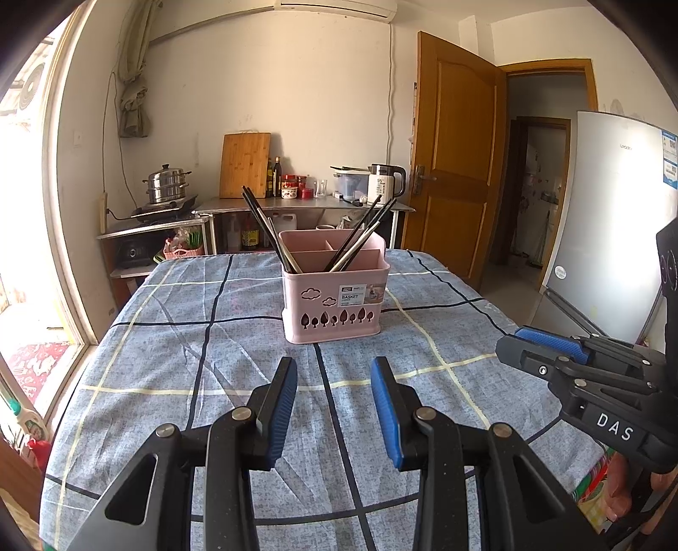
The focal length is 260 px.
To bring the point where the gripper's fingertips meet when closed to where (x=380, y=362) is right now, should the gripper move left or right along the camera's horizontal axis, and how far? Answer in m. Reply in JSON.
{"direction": "right", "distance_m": 0.021}

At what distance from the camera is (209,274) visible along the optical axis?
21.61 inches

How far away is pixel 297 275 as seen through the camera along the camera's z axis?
1.064 feet

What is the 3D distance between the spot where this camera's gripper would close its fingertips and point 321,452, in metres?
0.152

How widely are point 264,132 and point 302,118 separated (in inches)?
10.28

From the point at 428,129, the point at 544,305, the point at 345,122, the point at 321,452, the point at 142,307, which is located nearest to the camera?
the point at 321,452

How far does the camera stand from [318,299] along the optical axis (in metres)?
0.351

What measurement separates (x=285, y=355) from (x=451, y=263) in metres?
1.734

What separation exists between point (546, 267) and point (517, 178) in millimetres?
1187

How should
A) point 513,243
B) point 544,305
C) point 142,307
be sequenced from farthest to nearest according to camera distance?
point 513,243 > point 544,305 > point 142,307

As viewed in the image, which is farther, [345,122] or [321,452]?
[345,122]

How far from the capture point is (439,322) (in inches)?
17.12

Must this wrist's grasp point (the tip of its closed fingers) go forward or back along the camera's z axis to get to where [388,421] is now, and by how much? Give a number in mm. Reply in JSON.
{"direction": "back", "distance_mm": 47}

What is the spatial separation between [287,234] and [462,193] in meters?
1.573

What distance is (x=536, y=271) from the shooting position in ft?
9.554

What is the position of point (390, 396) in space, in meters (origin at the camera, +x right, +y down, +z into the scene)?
(0.020, 0.037, 0.091)

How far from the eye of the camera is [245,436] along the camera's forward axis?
0.072m

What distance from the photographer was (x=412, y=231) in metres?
1.579

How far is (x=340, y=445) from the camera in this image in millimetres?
233

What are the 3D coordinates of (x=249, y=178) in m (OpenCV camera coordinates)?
(-0.545, -0.750, 1.465)

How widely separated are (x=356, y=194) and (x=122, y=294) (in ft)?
5.365

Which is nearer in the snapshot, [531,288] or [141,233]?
[141,233]

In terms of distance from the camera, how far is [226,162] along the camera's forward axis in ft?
4.598

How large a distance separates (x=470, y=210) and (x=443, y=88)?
871 mm

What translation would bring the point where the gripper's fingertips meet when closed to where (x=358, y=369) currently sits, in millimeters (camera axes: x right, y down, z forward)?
(29, 60, 202)

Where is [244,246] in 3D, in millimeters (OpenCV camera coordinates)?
(-593, -324, 1603)

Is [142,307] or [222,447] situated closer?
[222,447]
